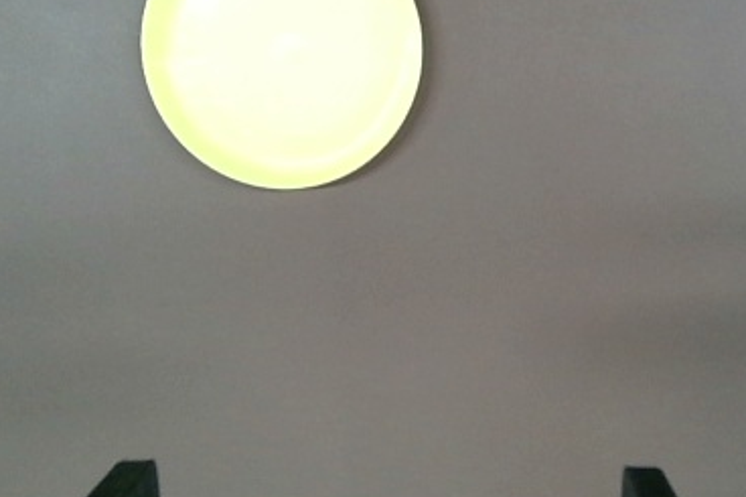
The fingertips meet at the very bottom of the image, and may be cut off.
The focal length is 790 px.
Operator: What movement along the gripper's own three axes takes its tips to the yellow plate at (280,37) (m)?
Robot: 0.101m to the left, then 0.125m up, then 0.385m forward.
